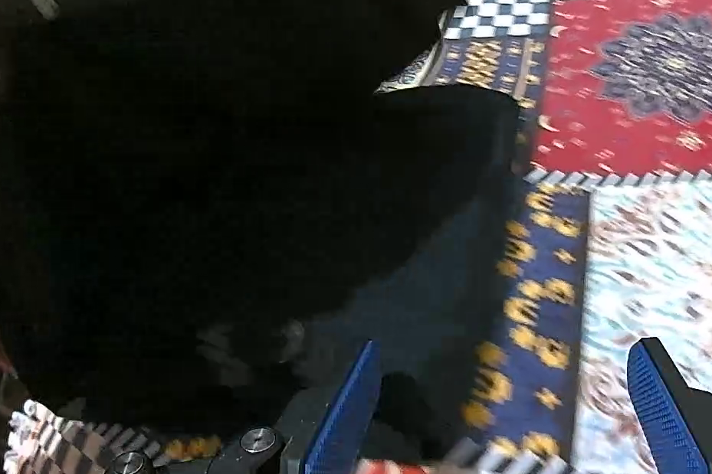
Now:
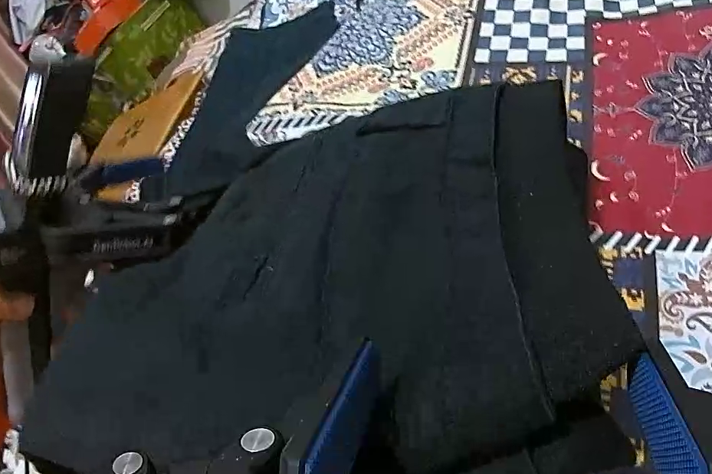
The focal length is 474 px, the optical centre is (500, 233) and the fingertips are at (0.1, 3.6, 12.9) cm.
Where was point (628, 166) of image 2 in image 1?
[575, 118]
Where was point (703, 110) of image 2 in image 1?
[651, 69]
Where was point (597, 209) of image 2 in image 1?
[542, 153]
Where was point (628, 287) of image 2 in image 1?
[565, 217]
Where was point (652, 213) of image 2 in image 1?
[593, 155]
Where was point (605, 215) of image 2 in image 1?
[549, 158]
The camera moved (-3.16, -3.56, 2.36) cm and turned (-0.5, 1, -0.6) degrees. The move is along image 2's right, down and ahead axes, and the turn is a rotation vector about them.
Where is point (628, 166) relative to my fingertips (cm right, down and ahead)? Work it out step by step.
In image 1: (575, 118)
Lens distortion: small
Corrected for the turn = (575, 118) rotated by (0.5, -1, 0.6) degrees = (568, 115)
Disparity in x = 568 − 628 = -60 px
Pixels from centre = 568 − 500 = 68 px
Depth = (focal length × move right − pixels from centre × move ahead) / disparity = (474 × (-3.16) − 68 × 2.36) / (-60) = (-1497.84 − 160.48) / (-60) = -1658.32 / (-60) = 27.6 cm
Right of the camera ≈ 7.8 cm
Down from the camera ≈ -4.0 cm
From the fingertips = (right, down, depth) − fingertips = (7.8, -4.0, 27.6) − (0.1, 3.6, 12.9) = (7.7, -7.6, 14.7) cm
Between the fingers? no
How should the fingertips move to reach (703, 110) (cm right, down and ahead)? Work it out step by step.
In image 1: (651, 69)
Lens distortion: too large to triangulate
Estimated depth ≈ 27.8 cm
Right of the camera ≈ 13.1 cm
Down from the camera ≈ -7.9 cm
From the fingertips = (right, down, depth) − fingertips = (13.1, -7.9, 27.8) − (0.1, 3.6, 12.9) = (13.0, -11.5, 14.9) cm
Between the fingers? no
